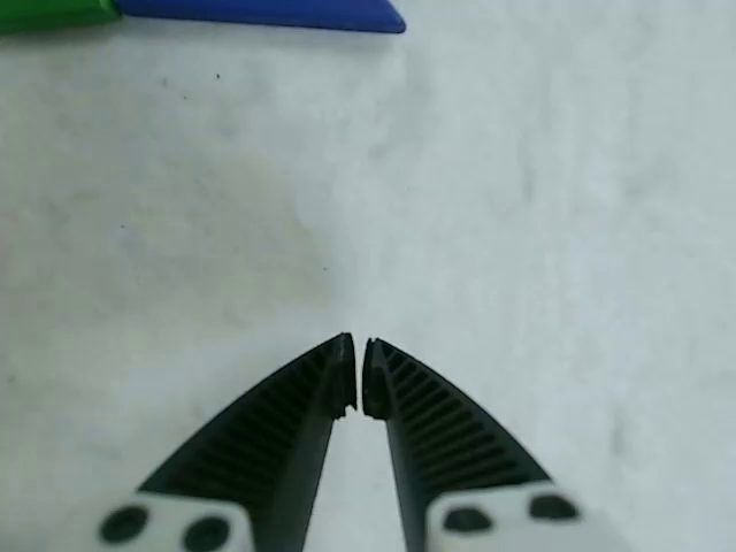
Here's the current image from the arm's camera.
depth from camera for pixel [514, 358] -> about 0.155 metres
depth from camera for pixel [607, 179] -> about 0.144 metres
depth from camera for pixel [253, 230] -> about 0.142 metres
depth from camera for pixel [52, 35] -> about 0.130 metres
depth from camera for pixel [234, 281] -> about 0.146 metres
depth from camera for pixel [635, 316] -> about 0.154 metres
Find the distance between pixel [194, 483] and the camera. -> about 0.082 metres
